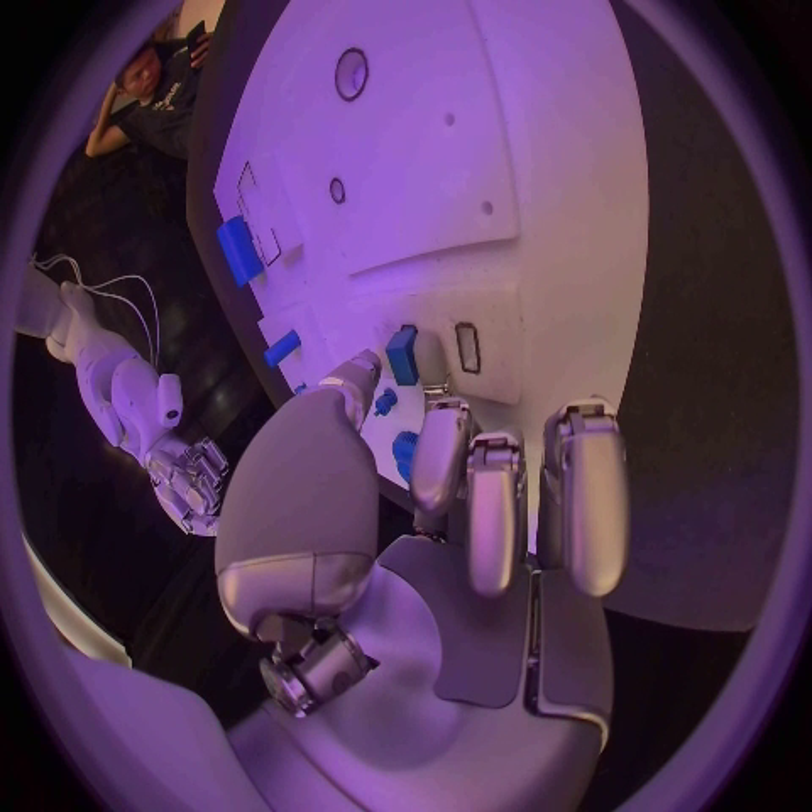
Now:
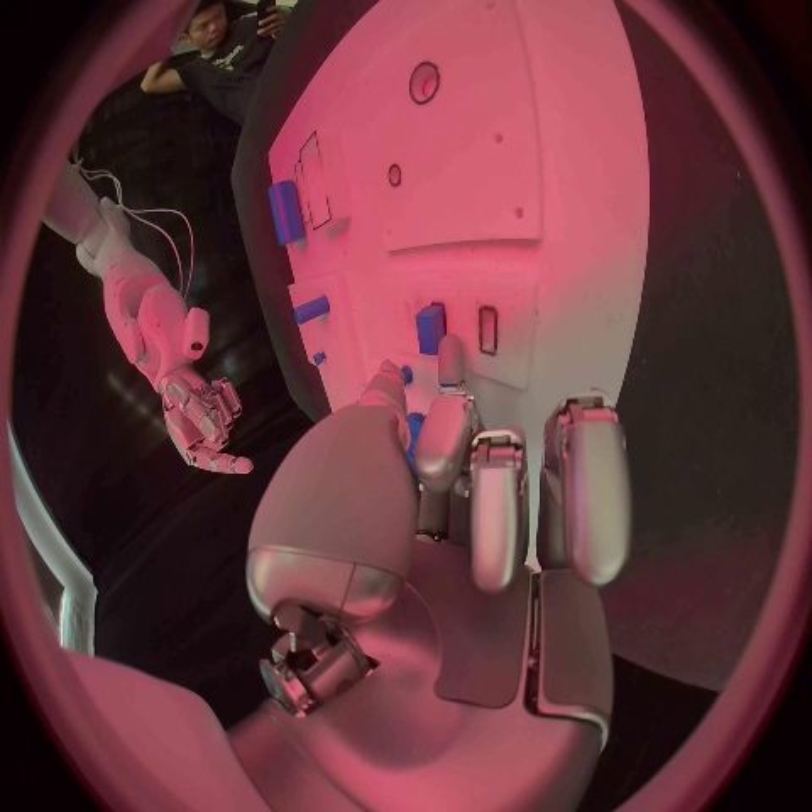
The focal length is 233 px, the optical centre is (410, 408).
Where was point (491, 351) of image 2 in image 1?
[474, 369]
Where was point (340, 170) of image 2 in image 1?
[283, 195]
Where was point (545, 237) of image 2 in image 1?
[523, 233]
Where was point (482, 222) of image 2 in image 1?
[445, 227]
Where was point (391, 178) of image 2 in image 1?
[334, 194]
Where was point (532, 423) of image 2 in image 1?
[529, 429]
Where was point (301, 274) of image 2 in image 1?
[268, 308]
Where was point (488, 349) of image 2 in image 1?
[470, 367]
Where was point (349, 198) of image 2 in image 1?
[297, 224]
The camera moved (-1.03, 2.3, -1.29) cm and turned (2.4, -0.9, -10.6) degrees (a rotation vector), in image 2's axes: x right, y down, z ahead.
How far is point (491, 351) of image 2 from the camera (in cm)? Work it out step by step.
In image 1: (474, 369)
Lens distortion: too large to triangulate
Estimated depth ≈ 13.5 cm
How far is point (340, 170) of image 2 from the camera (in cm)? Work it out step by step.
In image 1: (283, 195)
Lens distortion: too large to triangulate
Estimated depth ≈ 15.3 cm
